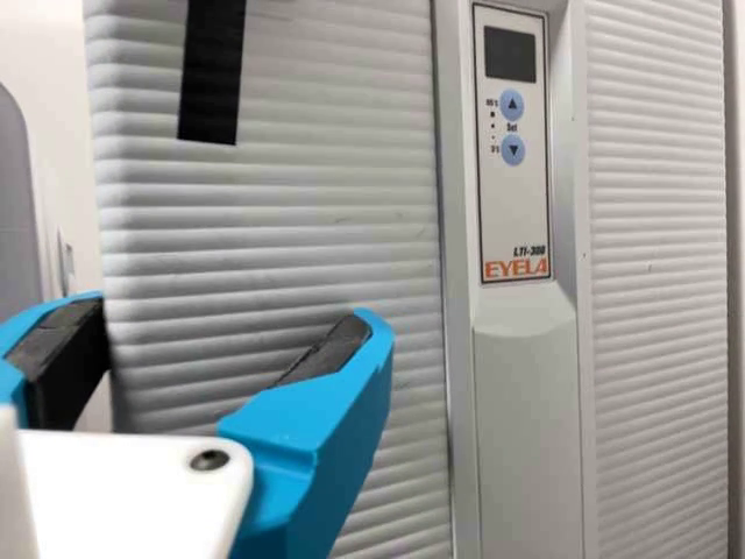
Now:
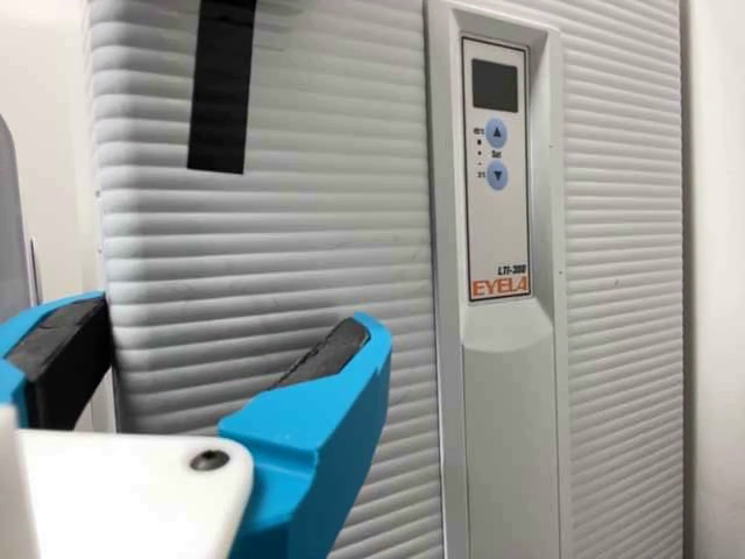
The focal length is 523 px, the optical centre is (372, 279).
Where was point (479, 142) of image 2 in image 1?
[492, 115]
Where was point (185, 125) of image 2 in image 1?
[176, 94]
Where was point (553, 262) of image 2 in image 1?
[576, 244]
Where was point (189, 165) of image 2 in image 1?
[179, 136]
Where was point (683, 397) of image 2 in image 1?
[728, 395]
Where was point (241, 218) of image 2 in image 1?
[234, 190]
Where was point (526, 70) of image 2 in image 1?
[545, 38]
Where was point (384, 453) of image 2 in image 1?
[390, 439]
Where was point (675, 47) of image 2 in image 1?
[717, 13]
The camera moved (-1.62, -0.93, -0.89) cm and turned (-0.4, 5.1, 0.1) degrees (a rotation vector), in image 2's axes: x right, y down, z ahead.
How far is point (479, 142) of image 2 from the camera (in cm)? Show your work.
Match in image 1: (492, 115)
Lens distortion: small
Corrected for the turn = (492, 115) rotated by (0.4, -5.1, -0.1) degrees = (444, 114)
Disparity in x = 444 − 479 = -35 px
Pixels from centre = 444 − 372 = 72 px
Depth = (focal length × move right − pixels from centre × move ahead) / disparity = (523 × (-1.62) − 72 × (-0.89)) / (-35) = (-847.26 − (-64.08)) / (-35) = -783.18 / (-35) = 22.4 cm
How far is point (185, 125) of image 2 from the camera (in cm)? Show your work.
Match in image 1: (176, 94)
Lens distortion: small
Corrected for the turn = (176, 94) rotated by (0.4, -5.1, -0.1) degrees = (120, 83)
Disparity in x = 120 − 185 = -65 px
Pixels from centre = 120 − 372 = -252 px
Depth = (focal length × move right − pixels from centre × move ahead) / disparity = (523 × (-1.62) − (-252) × (-0.89)) / (-65) = (-847.26 − 224.28) / (-65) = -1071.54 / (-65) = 16.5 cm
